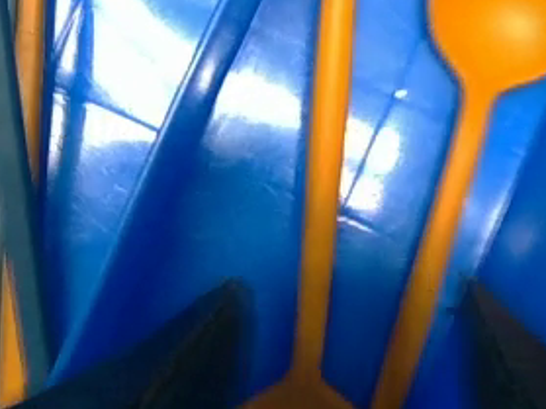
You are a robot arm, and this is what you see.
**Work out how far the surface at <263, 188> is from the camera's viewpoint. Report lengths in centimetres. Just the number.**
19.3

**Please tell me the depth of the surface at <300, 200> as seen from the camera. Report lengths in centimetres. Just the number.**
19.4

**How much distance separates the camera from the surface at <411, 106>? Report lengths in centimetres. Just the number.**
19.4

